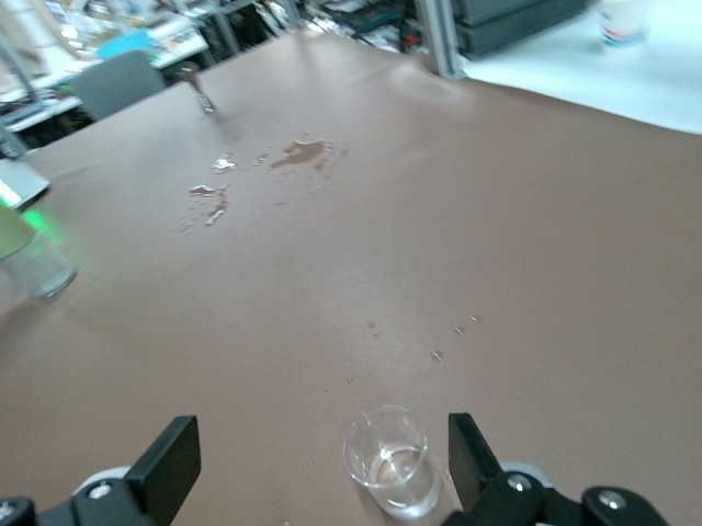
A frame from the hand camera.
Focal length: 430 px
Camera distance of the spot at (625, 174)? Measure in mm.
Around 438 mm.
Estimate the distance from the camera to the spot at (432, 130). Measure in mm.
Around 652 mm.
How far does the spot at (54, 286) lie from the point of view of this shot? Measure in mm.
Around 654 mm.
Distance of the spot at (631, 184) from camera < 300 mm? True or false?
False.
Which object, the spot at (364, 39) or the spot at (596, 31), has more distance to the camera?
The spot at (364, 39).
How far back from the lens is the spot at (269, 368)? Measure in mm.
Around 399 mm.
